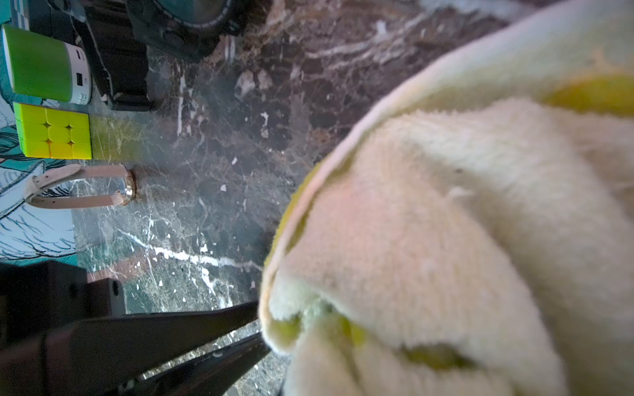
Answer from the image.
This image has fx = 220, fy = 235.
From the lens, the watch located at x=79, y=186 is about 361 mm away.
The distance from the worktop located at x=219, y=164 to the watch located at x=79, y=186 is 391 mm.
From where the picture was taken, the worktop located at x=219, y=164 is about 140 mm away.
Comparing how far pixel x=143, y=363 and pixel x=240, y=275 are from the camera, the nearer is pixel x=143, y=363.
